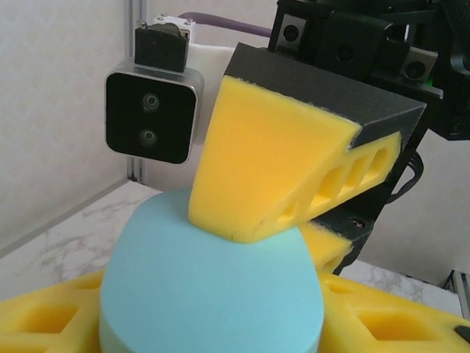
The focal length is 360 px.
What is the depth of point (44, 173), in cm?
67.0
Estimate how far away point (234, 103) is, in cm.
7.5
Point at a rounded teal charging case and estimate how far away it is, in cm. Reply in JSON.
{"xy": [208, 314], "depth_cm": 5.8}
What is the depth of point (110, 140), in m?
0.168
